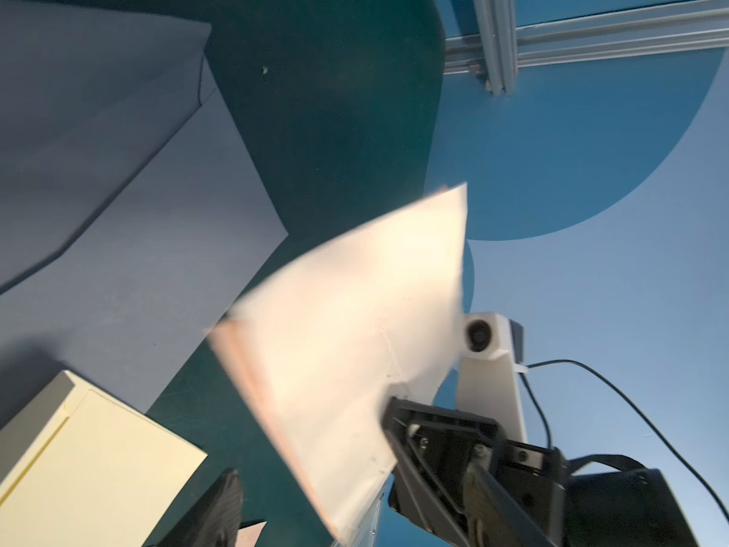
is the camera less than 20 centimeters away from the spot at x=674, y=87

no

For my depth test, please say which of the spot at x=364, y=39 and the larger cream envelope at pixel x=64, y=473 is the farther object. Answer in a sentence.

Looking at the spot at x=364, y=39 and the larger cream envelope at pixel x=64, y=473, the one further back is the spot at x=364, y=39.

So how far away from us is the spot at x=318, y=178 in this picture? Answer in a sentence.

The camera is separated from the spot at x=318, y=178 by 25.7 centimeters.

At what distance from the camera does the spot at x=663, y=219 appear? Answer in a sentence.

The picture puts the spot at x=663, y=219 at a depth of 41.2 centimeters.

the spot at x=610, y=87 or the spot at x=242, y=78 nearer to camera
Answer in a sentence.

Of the two, the spot at x=610, y=87 and the spot at x=242, y=78, the one nearest the camera is the spot at x=242, y=78.

